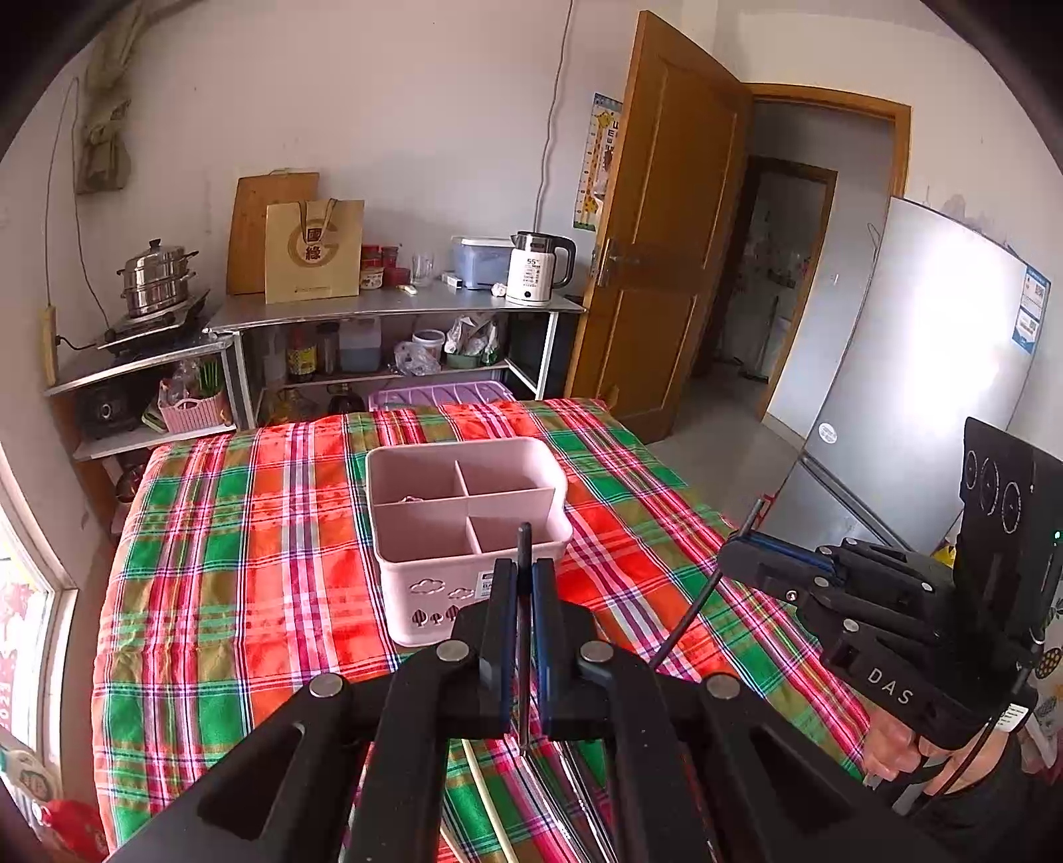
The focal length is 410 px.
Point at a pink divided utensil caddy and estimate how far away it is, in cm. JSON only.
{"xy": [466, 505], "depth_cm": 30.8}
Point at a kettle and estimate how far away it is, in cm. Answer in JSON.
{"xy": [535, 269], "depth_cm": 117.7}
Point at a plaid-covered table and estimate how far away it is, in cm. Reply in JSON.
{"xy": [266, 565], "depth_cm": 34.5}
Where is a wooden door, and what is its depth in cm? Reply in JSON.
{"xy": [665, 233], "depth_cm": 132.4}
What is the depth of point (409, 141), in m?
1.096
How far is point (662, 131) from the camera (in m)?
1.027
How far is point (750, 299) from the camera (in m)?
3.126
